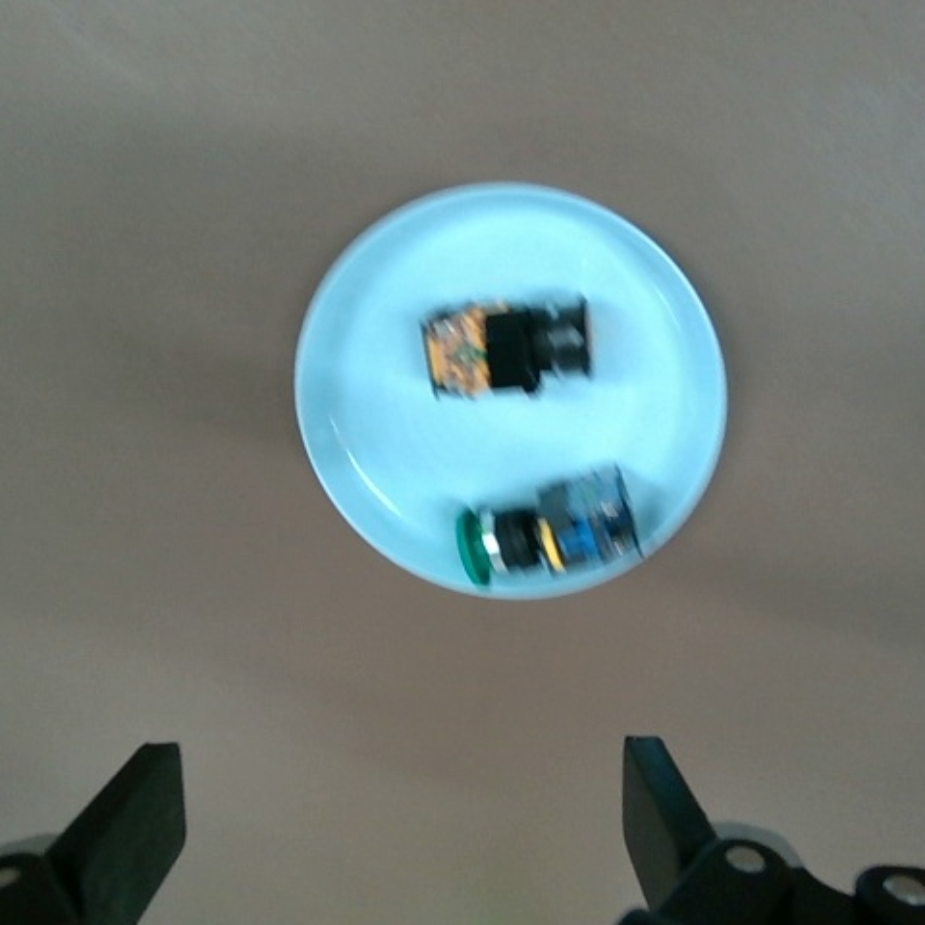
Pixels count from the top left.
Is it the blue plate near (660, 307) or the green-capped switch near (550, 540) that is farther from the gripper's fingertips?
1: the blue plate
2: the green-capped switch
1: the blue plate
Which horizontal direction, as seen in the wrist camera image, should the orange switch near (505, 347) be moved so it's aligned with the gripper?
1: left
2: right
1: left
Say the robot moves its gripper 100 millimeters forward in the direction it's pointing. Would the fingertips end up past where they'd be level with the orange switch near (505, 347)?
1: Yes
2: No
2: No
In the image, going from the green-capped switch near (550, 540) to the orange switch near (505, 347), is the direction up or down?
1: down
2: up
2: up
